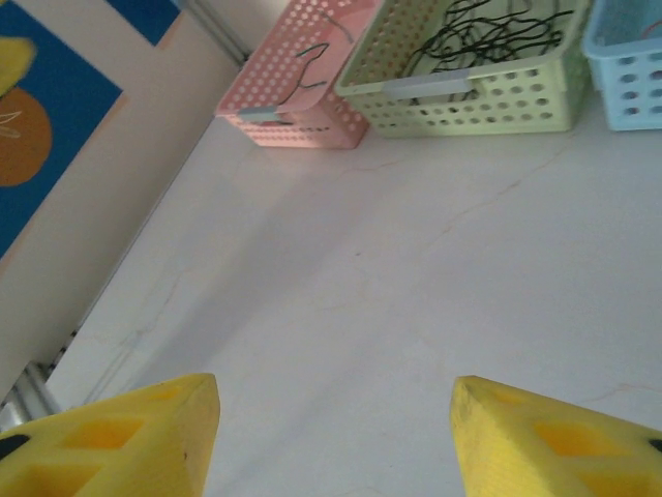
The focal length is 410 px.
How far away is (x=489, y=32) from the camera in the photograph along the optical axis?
424mm

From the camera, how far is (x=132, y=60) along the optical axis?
0.748 meters

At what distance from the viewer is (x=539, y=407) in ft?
0.243

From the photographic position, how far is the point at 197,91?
844 millimetres

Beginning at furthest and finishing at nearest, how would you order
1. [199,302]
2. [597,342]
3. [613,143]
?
1. [199,302]
2. [613,143]
3. [597,342]

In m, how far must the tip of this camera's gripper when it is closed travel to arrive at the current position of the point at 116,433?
0.045

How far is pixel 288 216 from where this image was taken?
0.480m

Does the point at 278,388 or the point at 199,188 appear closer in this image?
the point at 278,388

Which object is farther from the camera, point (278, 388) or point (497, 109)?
point (278, 388)

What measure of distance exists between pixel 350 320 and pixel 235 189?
0.313 m

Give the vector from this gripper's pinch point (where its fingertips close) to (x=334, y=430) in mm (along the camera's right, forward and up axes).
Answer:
(3, 217, -106)

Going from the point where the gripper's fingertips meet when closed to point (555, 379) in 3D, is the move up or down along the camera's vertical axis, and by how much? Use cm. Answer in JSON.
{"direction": "down", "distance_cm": 4.6}

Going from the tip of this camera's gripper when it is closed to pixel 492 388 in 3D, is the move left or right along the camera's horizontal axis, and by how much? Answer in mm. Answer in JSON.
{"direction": "right", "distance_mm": 32}

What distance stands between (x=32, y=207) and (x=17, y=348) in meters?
0.239

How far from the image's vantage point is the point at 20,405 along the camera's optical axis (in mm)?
635

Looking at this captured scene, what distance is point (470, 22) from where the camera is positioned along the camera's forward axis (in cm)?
44.3

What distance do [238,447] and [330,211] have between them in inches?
9.63

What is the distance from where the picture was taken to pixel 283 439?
33.3 cm

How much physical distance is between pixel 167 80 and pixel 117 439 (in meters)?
0.860

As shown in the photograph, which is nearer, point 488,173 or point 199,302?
point 488,173

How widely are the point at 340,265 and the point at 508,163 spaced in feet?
0.568

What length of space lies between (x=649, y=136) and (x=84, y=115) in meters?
0.792

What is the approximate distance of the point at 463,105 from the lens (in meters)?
0.336

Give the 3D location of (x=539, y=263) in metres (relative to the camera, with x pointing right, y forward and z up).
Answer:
(0.148, 0.284, -0.011)

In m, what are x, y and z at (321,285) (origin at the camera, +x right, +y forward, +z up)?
(-0.008, 0.395, -0.035)

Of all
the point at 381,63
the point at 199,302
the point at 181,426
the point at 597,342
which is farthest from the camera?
the point at 199,302

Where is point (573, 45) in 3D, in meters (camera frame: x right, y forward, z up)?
(0.161, 0.264, 0.134)
